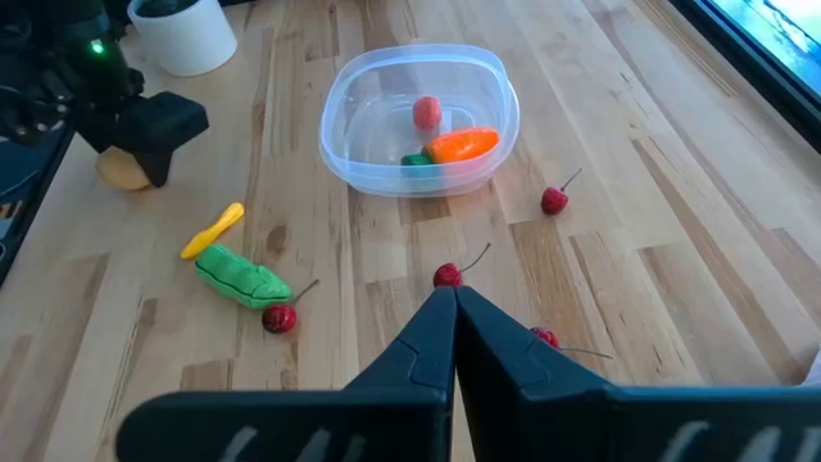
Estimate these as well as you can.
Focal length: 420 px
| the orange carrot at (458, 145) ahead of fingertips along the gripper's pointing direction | 27 cm |
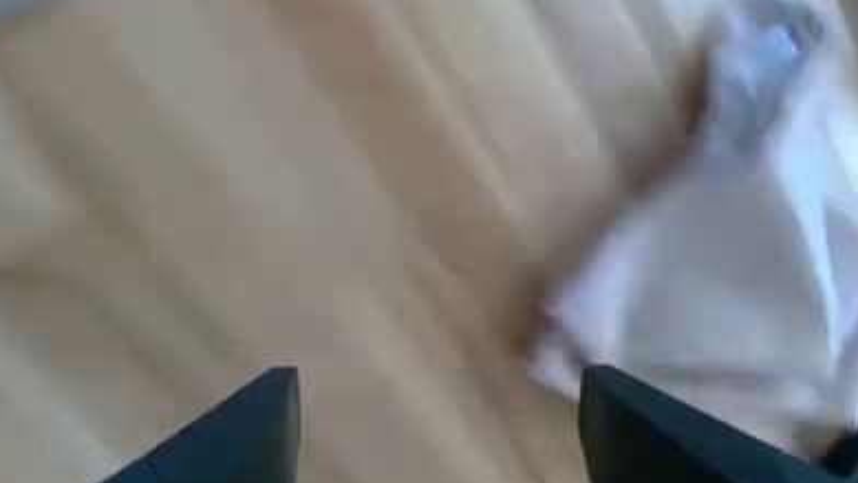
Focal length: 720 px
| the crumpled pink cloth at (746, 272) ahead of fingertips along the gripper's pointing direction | 25 cm |
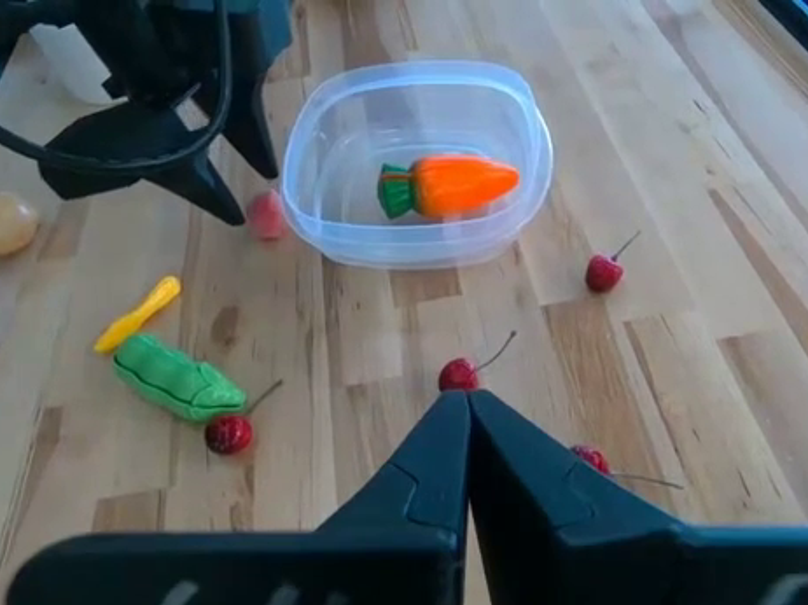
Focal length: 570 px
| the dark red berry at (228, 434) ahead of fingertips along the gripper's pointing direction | 17 cm |
